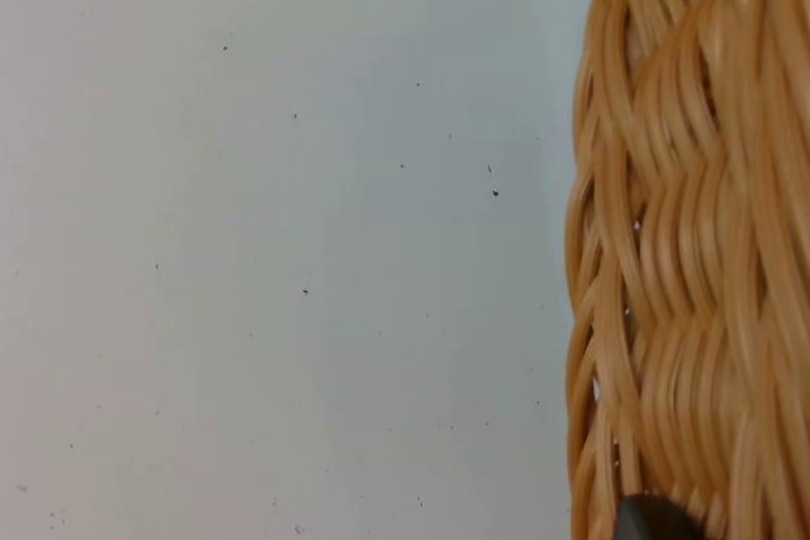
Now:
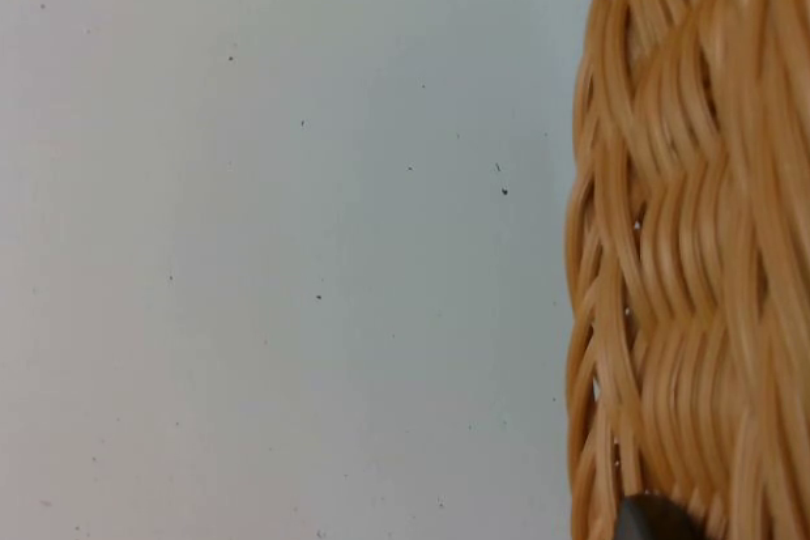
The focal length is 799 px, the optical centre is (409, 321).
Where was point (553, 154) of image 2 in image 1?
[545, 158]
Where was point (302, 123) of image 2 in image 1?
[294, 118]
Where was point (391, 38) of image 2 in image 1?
[386, 37]
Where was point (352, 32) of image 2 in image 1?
[347, 29]
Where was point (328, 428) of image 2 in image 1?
[310, 423]
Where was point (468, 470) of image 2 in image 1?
[449, 470]
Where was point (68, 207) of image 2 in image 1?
[55, 193]
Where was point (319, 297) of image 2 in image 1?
[306, 291]
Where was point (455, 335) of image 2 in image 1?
[441, 335]
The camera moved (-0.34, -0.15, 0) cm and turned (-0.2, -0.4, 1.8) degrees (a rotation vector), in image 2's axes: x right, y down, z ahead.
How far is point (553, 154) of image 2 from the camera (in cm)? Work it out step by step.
In image 1: (545, 158)
Lens distortion: small
With the camera's turn undone = (545, 158) rotated by (0.2, 0.4, -1.8) degrees = (546, 151)
Disparity in x = 546 - 553 = -7 px, too small to triangulate
Estimated depth: about 34.6 cm
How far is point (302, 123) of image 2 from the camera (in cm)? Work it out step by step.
In image 1: (294, 118)
Lens distortion: small
With the camera's turn undone = (294, 118) rotated by (0.2, 0.4, -1.8) degrees = (293, 119)
Disparity in x = 293 - 302 = -9 px, too small to triangulate
Estimated depth: about 29.7 cm
